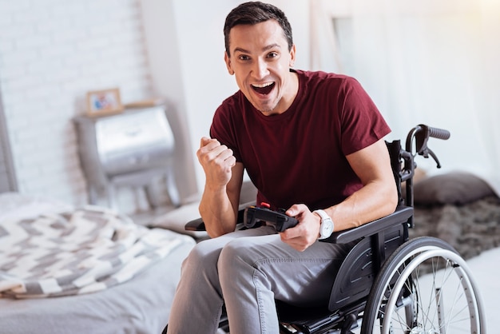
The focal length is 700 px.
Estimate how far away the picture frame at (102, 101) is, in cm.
468.8
